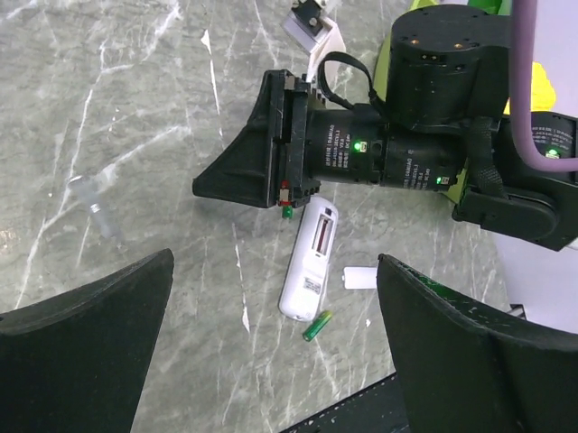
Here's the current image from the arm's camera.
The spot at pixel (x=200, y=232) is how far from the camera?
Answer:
About 34 cm.
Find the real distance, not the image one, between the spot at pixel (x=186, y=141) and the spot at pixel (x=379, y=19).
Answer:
About 46 cm.
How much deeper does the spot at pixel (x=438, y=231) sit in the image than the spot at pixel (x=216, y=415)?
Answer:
About 28 cm.
